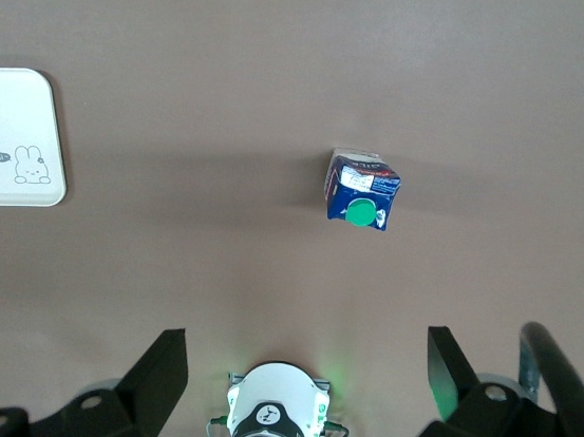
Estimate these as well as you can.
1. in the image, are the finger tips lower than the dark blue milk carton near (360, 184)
yes
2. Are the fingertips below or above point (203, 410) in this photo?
above
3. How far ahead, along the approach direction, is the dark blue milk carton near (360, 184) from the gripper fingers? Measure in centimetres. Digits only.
29.0
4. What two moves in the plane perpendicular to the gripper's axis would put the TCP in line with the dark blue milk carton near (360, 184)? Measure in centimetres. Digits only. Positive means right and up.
4.2, 2.8
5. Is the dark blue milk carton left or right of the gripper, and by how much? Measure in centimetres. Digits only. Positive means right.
4.2
